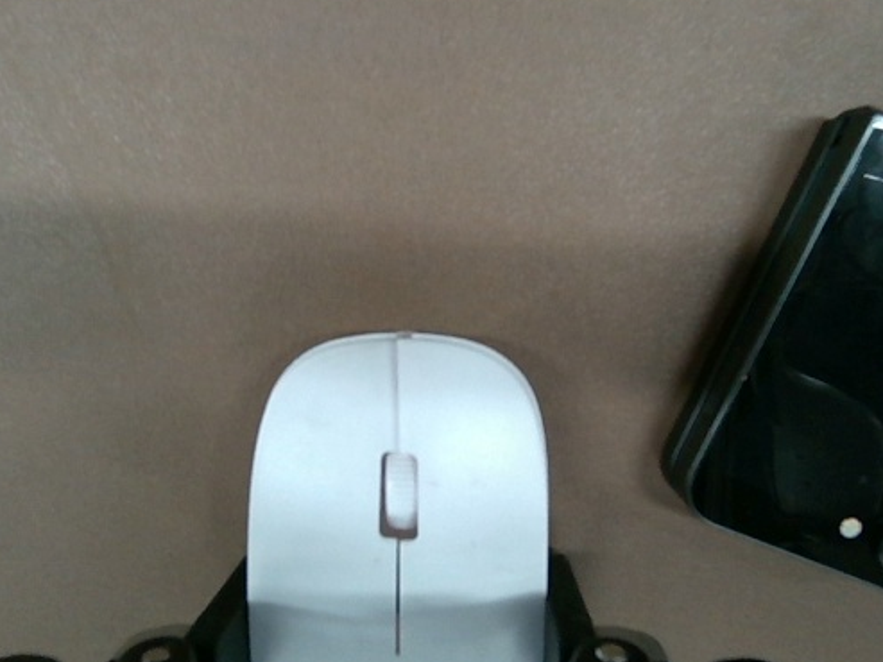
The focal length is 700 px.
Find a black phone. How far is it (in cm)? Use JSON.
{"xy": [842, 435], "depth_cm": 13.2}
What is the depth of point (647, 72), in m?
0.133
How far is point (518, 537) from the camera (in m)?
0.131
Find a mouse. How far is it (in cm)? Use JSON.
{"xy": [400, 501], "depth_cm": 13.0}
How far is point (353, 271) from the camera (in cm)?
13.8
